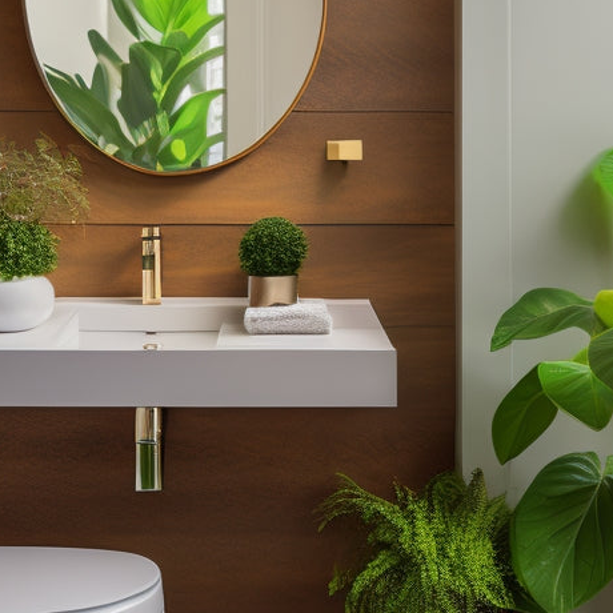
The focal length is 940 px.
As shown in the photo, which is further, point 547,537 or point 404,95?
point 404,95

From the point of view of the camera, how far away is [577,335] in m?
1.92

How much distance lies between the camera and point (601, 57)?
1.87 meters

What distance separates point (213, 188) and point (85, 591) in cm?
86

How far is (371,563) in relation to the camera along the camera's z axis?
1.75m

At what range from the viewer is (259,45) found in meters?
1.95

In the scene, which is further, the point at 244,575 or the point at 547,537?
the point at 244,575

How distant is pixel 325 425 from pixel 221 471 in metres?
0.24

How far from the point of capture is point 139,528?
205 cm

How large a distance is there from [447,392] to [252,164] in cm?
65

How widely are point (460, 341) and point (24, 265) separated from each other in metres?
0.89

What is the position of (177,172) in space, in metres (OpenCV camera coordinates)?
(-0.27, -0.28, 1.98)

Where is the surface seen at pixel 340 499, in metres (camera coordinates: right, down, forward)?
(0.07, 0.40, 2.00)

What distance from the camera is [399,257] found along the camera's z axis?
2.03 m

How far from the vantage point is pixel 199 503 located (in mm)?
2050

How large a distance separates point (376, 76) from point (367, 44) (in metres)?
0.07

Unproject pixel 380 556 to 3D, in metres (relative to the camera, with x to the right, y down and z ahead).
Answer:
(0.13, 0.45, 1.75)

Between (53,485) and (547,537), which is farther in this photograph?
(53,485)

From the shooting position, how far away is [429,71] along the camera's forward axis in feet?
6.50

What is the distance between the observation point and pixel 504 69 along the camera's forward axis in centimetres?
187

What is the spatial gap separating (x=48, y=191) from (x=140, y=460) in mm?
568
